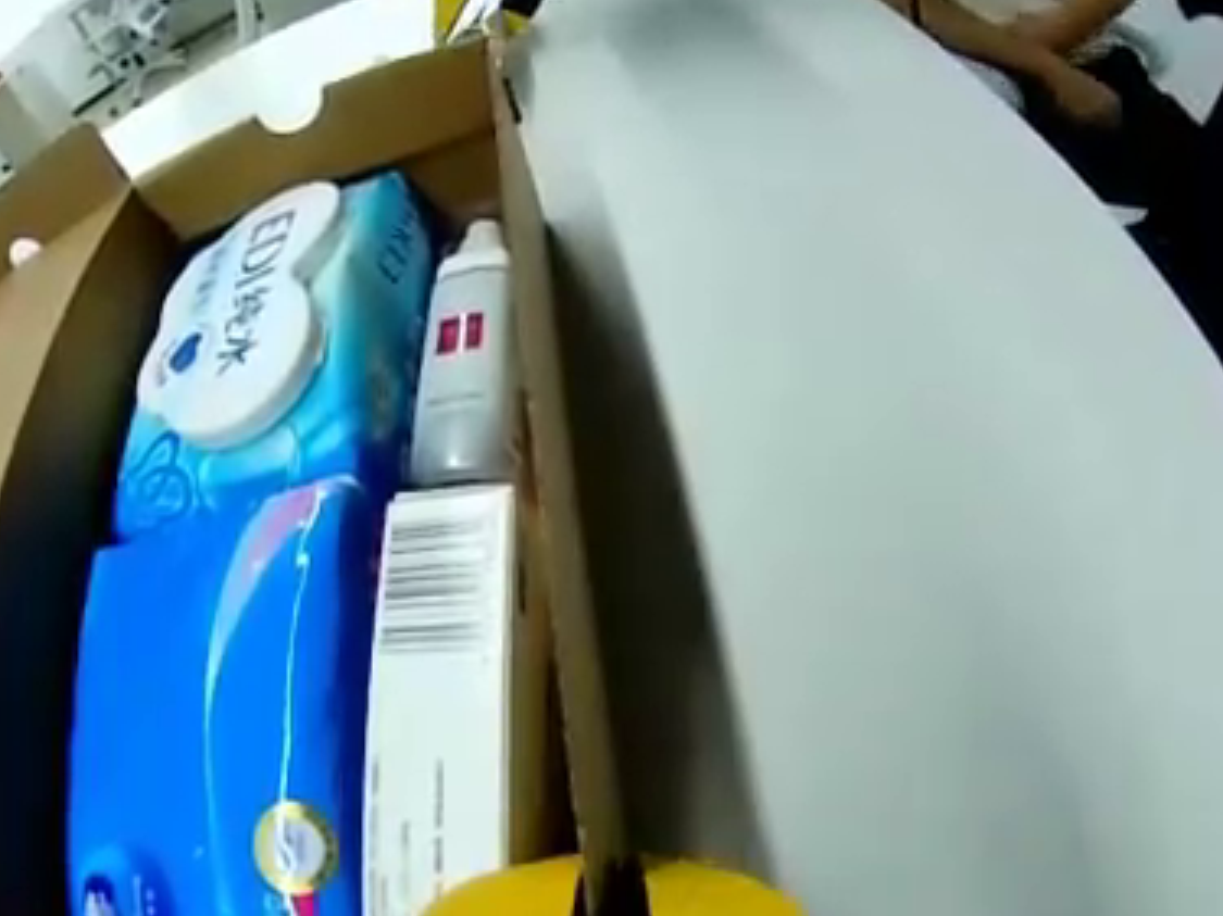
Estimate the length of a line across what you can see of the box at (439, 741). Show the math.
True size ≈ 3.3 cm
Edges: (366, 741), (543, 741)
Size in the image = 543 − 366 = 177 px
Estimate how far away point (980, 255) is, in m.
0.224
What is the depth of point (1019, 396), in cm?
19.8
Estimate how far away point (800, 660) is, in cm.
17.9
